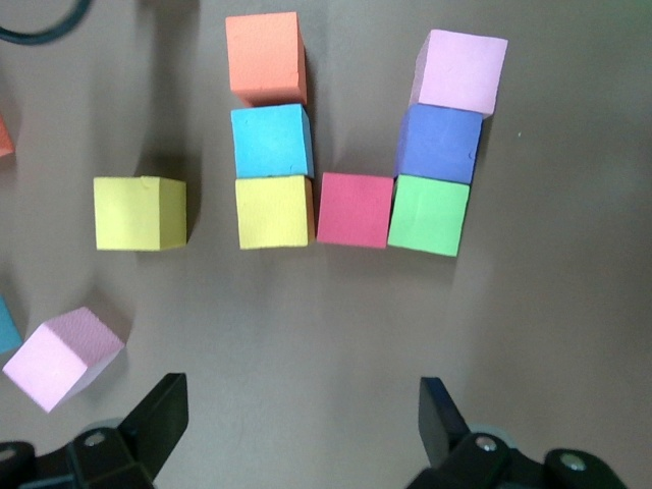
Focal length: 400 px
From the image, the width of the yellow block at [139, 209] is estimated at 3 inches.
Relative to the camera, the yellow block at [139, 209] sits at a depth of 14 inches.
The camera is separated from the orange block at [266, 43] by 13 inches.
